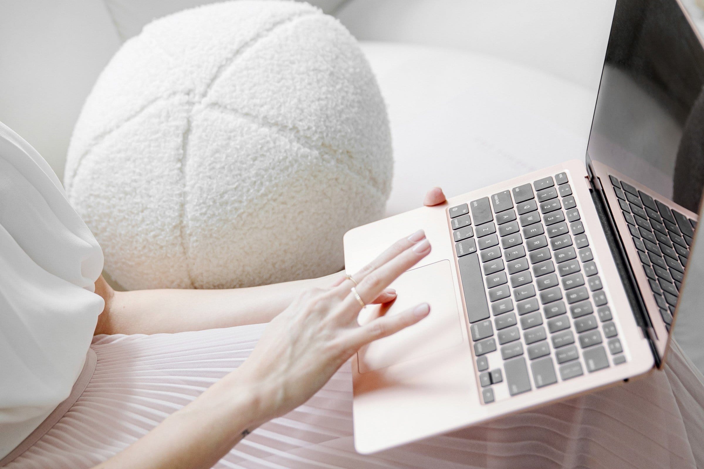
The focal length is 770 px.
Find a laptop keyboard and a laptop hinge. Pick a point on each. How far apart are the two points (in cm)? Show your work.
Laptop keyboard: pixel (533, 288), depth ≈ 102.6 cm
Laptop hinge: pixel (622, 263), depth ≈ 102.1 cm
Difference across the image ≈ 12.1 cm
Depth difference = 102.6 − 102.1 = 0.5 cm
Straight-line distance = √(difference across the image² + depth difference²) = √(12.1² + 0.5²) = 12.1 cm
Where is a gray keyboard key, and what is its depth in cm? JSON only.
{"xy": [473, 287], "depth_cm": 107.2}
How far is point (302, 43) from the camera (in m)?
1.316
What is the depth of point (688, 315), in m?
1.258
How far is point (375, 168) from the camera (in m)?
1.365
